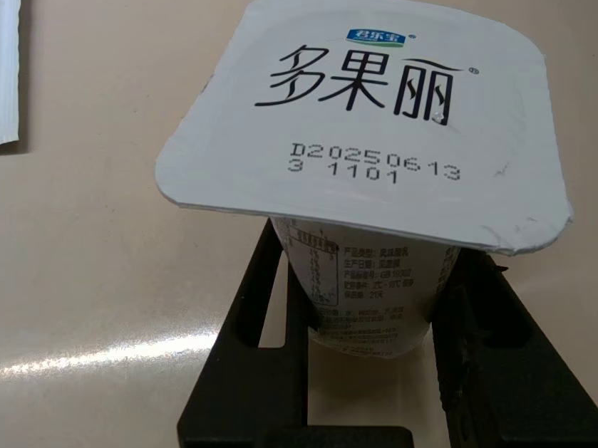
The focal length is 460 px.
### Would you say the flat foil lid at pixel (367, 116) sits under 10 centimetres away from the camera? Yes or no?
yes

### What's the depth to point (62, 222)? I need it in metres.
about 0.145 metres

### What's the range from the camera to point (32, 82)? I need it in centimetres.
about 17.2 centimetres

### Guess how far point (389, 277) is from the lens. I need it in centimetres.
about 8.5 centimetres

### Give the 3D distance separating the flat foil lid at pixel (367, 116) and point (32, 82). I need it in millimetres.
about 147 millimetres

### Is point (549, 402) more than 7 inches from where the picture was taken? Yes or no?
no

